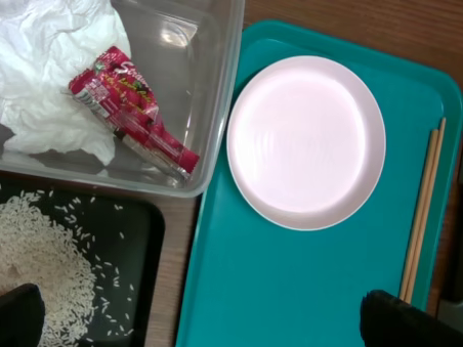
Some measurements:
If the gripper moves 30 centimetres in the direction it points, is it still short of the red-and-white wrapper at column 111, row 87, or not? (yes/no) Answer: No.
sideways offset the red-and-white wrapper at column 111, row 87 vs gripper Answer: 8.1 centimetres to the left.
